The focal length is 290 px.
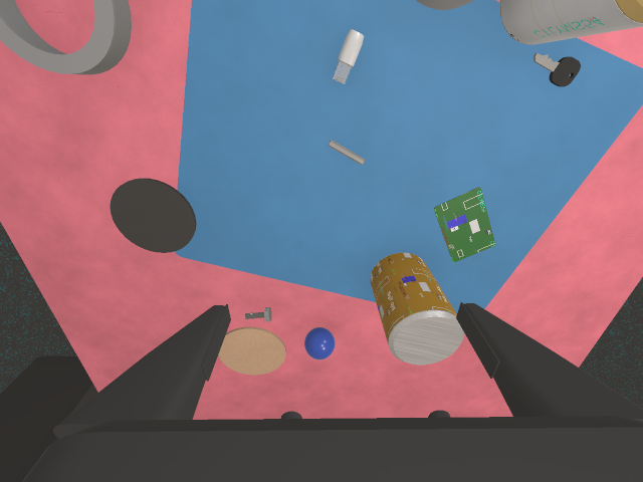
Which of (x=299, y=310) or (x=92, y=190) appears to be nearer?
(x=92, y=190)

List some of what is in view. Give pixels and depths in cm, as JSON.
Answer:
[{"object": "bolt", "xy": [260, 314], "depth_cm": 38.4}, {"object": "card", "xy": [465, 225], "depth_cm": 33.8}, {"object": "plug", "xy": [348, 55], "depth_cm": 24.3}, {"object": "ball", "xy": [319, 343], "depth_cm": 37.9}, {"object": "coaster", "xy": [153, 215], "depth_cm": 31.8}, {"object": "key", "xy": [559, 68], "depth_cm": 25.9}]

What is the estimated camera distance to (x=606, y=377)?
191.8cm

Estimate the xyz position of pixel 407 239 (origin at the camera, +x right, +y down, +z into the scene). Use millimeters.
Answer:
(104, -2, 346)

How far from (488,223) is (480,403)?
373mm

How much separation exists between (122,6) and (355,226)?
0.920 feet

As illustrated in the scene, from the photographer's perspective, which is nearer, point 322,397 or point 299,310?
point 299,310

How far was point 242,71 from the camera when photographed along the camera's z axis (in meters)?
0.26

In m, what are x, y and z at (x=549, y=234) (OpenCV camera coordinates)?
(0.277, -0.008, 0.348)

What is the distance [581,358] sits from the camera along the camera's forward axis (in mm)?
464

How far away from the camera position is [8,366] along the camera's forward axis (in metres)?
1.71

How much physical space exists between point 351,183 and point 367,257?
3.90 inches

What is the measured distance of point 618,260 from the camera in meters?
0.37

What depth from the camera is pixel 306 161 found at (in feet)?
0.97

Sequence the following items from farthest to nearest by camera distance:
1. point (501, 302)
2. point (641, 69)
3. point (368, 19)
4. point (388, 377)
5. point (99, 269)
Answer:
point (388, 377), point (501, 302), point (99, 269), point (641, 69), point (368, 19)

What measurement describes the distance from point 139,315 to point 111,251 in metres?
0.10

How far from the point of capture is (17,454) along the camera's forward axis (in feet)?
4.07

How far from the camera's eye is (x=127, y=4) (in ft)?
0.75
